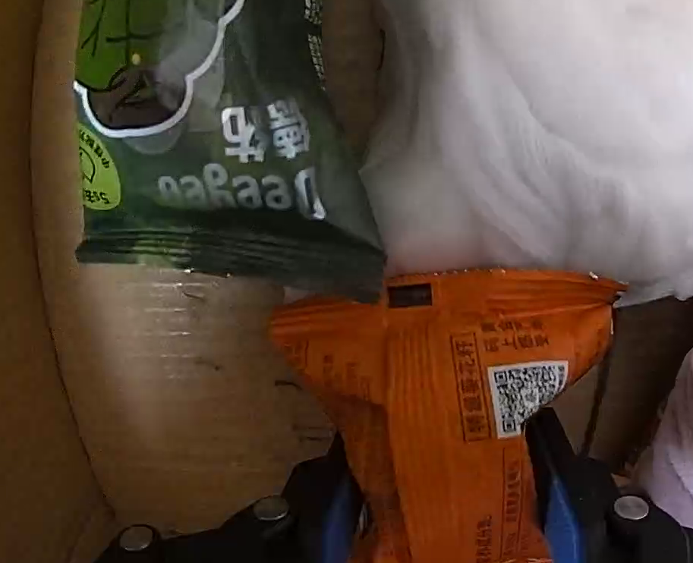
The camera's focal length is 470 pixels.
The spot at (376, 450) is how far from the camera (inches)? 4 in
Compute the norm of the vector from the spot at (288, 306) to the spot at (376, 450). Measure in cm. 4 cm
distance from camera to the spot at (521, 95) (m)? 0.07 m
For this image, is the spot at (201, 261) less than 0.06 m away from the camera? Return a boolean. false
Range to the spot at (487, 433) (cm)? 9 cm
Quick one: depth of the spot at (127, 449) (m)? 0.14 m
